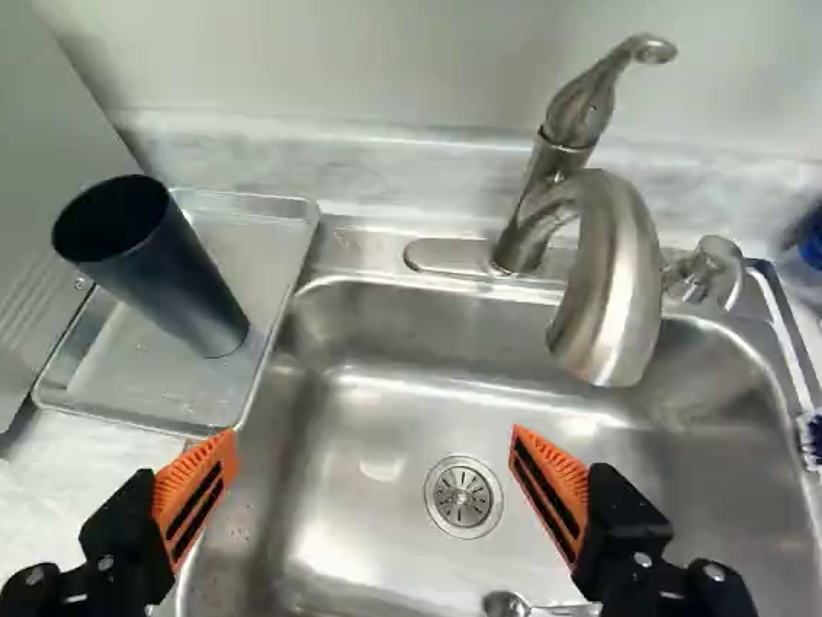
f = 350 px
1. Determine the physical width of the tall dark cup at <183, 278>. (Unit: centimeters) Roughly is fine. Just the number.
8
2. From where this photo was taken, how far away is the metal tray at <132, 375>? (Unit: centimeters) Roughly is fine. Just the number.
38
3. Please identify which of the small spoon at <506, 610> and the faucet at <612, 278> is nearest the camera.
faucet
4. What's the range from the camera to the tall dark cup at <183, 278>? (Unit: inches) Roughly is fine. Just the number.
11
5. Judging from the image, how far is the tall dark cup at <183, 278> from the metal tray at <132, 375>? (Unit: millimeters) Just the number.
172
